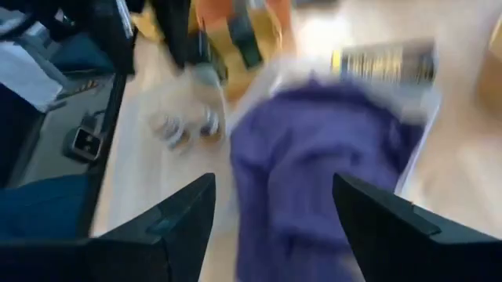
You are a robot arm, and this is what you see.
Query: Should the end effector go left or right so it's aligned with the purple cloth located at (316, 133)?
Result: Right.
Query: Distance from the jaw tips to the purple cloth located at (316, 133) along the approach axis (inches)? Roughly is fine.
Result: 5 inches.
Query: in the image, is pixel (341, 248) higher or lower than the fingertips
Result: Lower.
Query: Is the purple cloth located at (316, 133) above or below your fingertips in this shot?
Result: Above.
